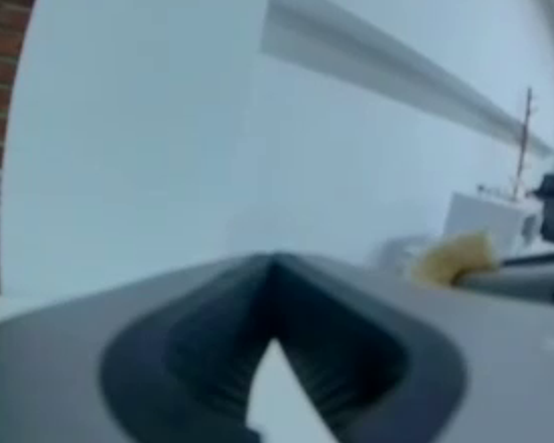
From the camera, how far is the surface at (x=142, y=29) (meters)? 0.39
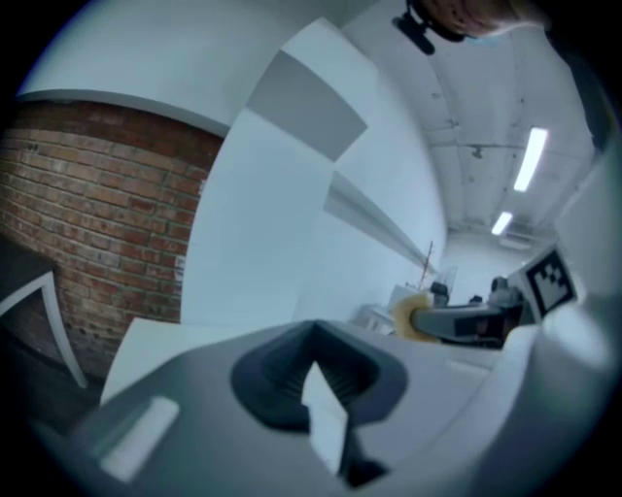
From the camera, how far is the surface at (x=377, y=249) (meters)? 1.24
